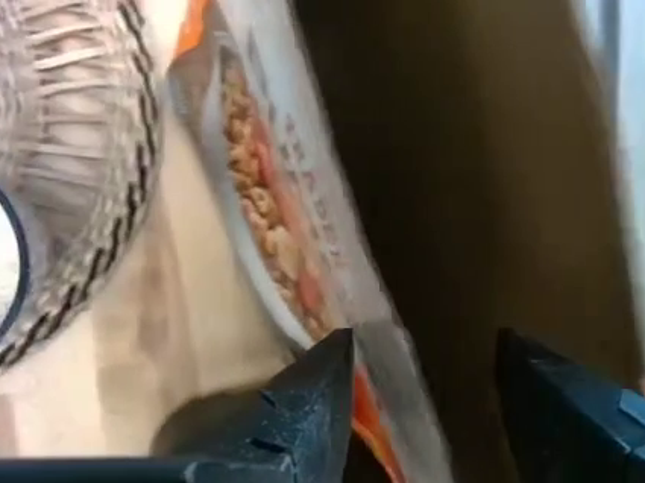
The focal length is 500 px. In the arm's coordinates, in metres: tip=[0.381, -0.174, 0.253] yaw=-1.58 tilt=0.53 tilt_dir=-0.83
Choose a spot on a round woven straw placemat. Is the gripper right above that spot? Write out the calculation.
Round woven straw placemat: at (29, 73)
Going straight down, the gripper lands at: (264, 299)
Error right in the image ≈ -0.133 m
Error up in the image ≈ 0.132 m
Image right, in the arm's axes = (cos(yaw), sin(yaw)) = (cos(-1.58), sin(-1.58)) = (-0.009, -1.000)
Image up, in the arm's axes = (-sin(yaw), cos(yaw)) = (1.000, -0.009)
Move = error right × image right + error up × image up = -0.133 × (-0.009, -1.000) + 0.132 × (1.000, -0.009) = (0.133, 0.132) m
Goal = tip + move = (0.381, -0.174) + (0.133, 0.132) = (0.514, -0.042) m
Distance to move = √(0.133² + 0.132²) = 0.187 m
Lined up (within 0.02 m)? 0.187 ≥ 0.02, so no
